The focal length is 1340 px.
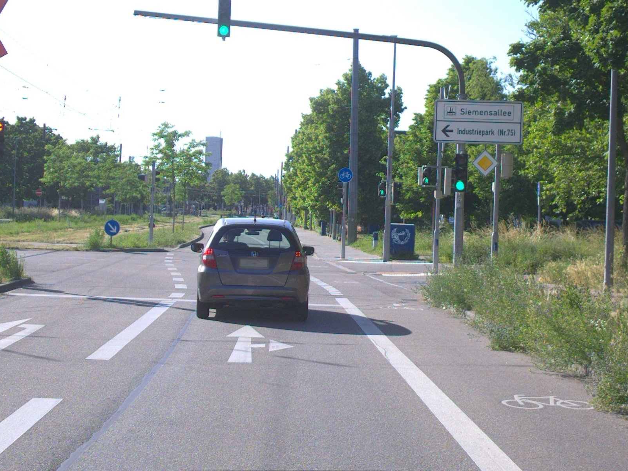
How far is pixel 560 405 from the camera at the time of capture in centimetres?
1146

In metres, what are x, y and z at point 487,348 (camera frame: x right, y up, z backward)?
(2.16, -1.39, -16.79)

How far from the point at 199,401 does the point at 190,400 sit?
7 centimetres

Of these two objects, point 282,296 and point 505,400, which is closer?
point 505,400

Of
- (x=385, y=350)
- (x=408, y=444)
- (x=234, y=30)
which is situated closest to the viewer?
(x=408, y=444)

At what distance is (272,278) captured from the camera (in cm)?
1883

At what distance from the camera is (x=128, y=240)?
51.7 metres

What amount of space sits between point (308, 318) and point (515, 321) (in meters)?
3.00

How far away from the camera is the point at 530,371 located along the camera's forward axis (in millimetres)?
14090

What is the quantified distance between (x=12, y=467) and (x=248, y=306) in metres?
11.0

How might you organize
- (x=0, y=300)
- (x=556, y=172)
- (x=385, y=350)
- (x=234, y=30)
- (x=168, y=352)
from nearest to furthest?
(x=168, y=352), (x=385, y=350), (x=0, y=300), (x=234, y=30), (x=556, y=172)

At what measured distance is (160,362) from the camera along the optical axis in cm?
1414

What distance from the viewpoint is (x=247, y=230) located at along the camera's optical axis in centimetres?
1920

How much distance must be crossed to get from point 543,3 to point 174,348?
17.2 meters

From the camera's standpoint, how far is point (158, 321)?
19.2m

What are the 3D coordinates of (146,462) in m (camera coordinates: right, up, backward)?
(-1.05, -1.42, -8.42)

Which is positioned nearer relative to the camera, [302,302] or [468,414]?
[468,414]

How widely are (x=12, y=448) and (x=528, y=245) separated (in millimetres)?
40541

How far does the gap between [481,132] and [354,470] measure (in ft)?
68.0

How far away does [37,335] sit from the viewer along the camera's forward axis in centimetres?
1648

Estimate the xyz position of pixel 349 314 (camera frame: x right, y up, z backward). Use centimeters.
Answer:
(58, -129, -2204)

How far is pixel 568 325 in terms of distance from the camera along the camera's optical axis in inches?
553

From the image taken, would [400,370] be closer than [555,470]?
No
